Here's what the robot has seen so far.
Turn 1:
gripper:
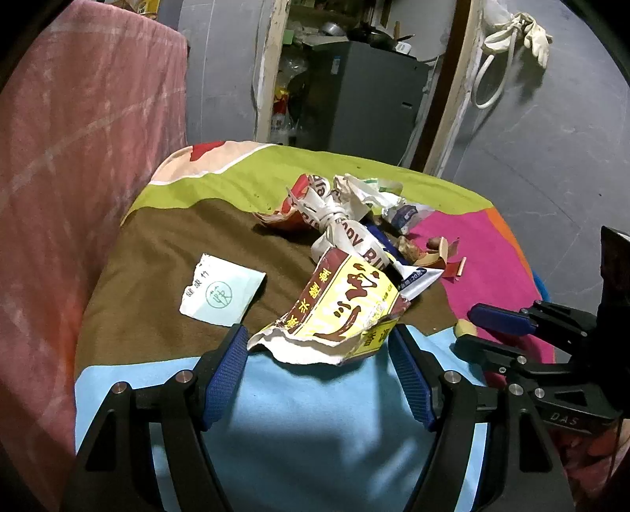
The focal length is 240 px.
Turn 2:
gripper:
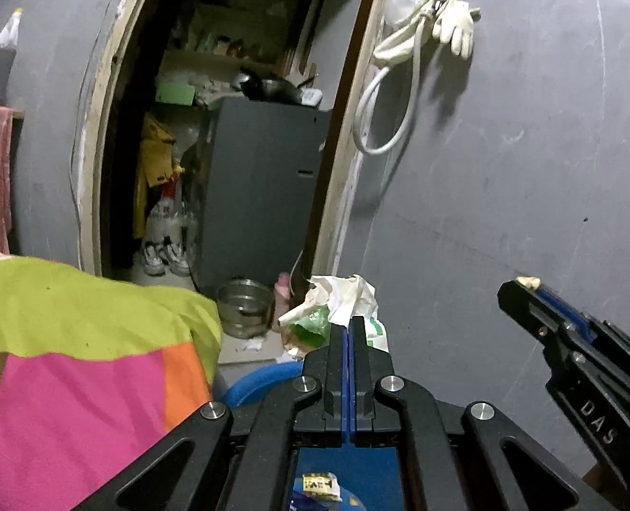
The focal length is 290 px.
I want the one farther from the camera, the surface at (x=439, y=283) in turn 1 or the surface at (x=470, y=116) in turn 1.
surface at (x=470, y=116) in turn 1
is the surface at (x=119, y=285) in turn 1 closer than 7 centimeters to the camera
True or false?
false
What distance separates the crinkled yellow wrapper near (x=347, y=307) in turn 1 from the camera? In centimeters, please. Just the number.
10.2
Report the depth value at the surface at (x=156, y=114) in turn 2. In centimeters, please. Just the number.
144.9
